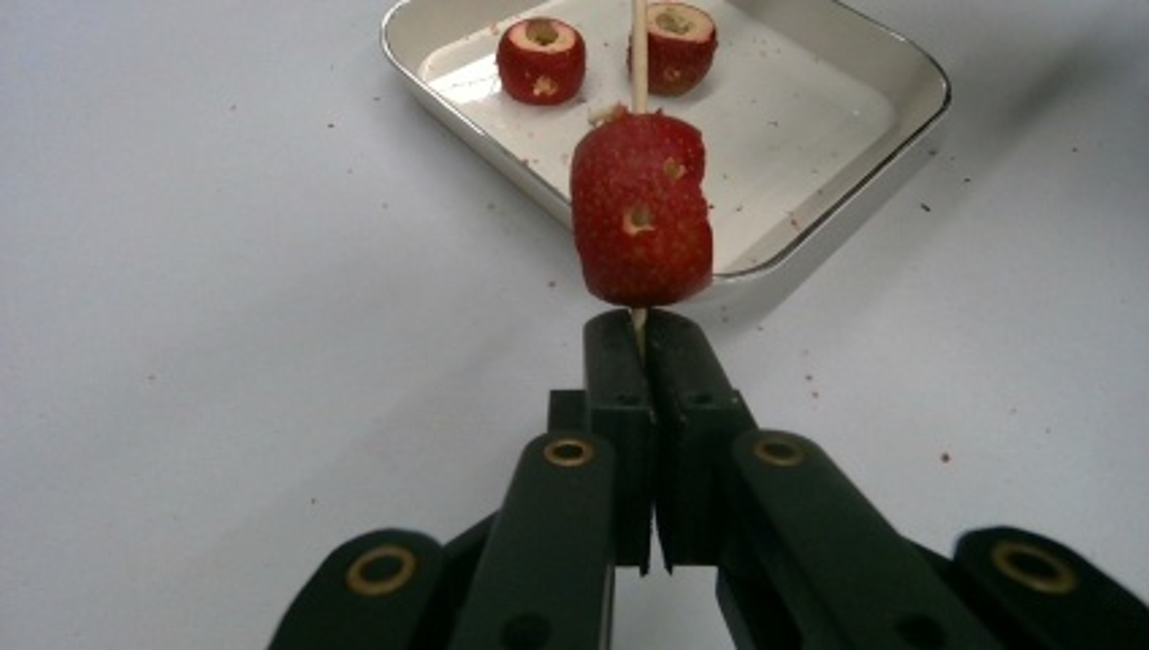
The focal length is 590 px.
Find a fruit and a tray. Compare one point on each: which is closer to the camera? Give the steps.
Fruit: at (540, 58), depth ≈ 18.1 cm
Tray: at (817, 106), depth ≈ 20.9 cm
Comparison: 18.1 < 20.9
Closer: fruit
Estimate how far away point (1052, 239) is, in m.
0.187
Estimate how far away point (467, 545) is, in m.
0.066
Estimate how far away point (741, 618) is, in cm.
6.9
